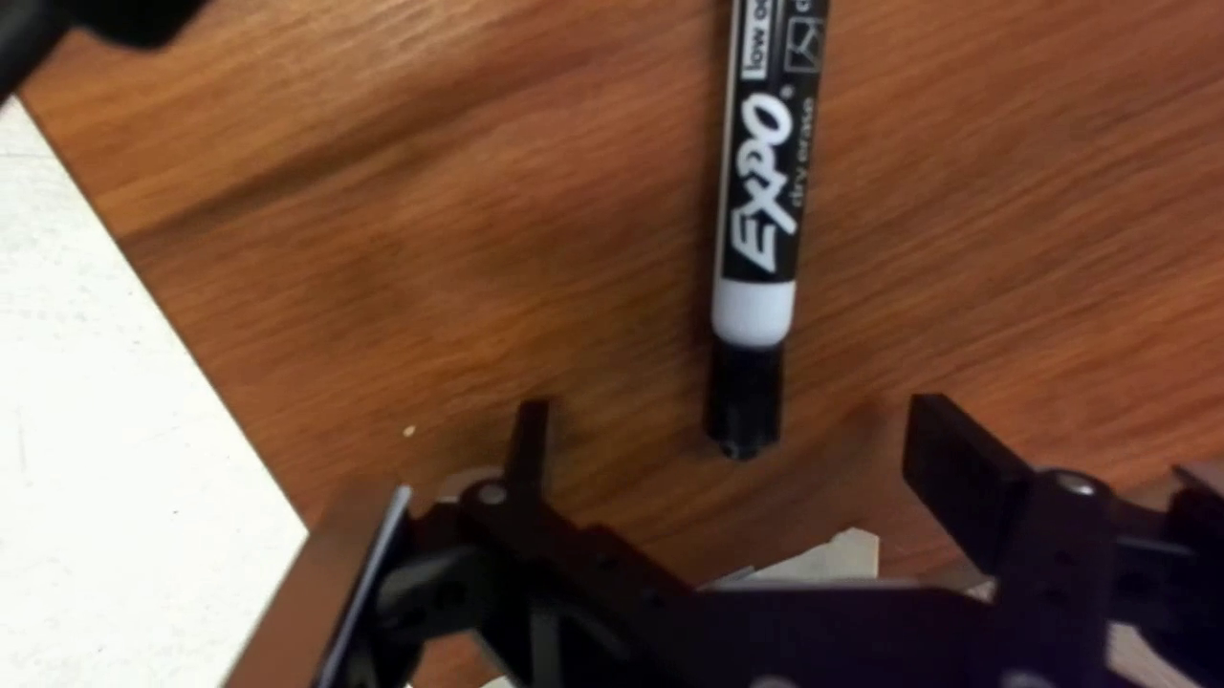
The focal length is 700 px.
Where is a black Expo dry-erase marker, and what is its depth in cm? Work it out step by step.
Position in the image: (766, 172)
Edges: (717, 225), (800, 231)
Apparent span = √((800 - 717)² + (231 - 225)²) = 83 px
Physical span ≈ 1.6 cm
Distance = focal length · physical span / apparent span = 700 · 1.6 / 83 = 13.5 cm
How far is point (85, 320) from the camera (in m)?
0.833
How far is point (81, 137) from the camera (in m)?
0.133
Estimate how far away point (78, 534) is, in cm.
93.0
